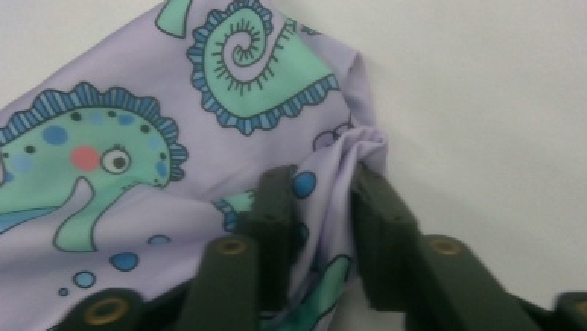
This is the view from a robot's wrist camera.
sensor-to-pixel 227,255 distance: 6.6 cm.
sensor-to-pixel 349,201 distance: 8.6 cm.
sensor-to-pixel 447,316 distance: 5.2 cm.
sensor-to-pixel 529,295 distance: 9.9 cm.
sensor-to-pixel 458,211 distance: 10.8 cm.
